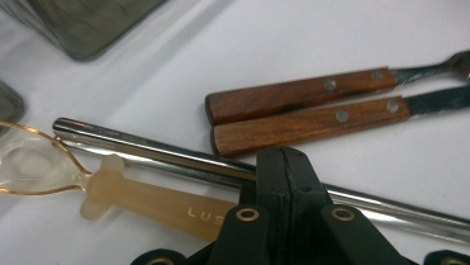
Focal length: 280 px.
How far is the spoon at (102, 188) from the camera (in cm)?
11.5
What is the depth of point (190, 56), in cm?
15.1
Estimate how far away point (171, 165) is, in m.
0.122
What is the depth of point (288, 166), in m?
0.088
